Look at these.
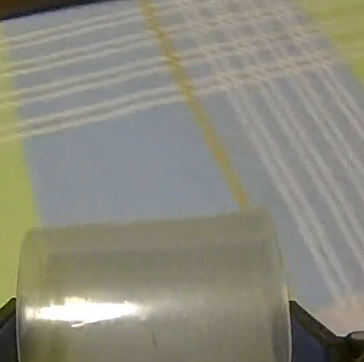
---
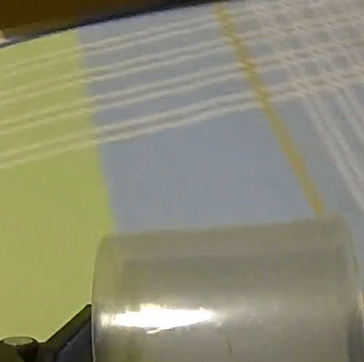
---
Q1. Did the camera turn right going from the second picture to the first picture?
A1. yes

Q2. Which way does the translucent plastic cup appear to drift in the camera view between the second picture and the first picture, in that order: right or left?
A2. left

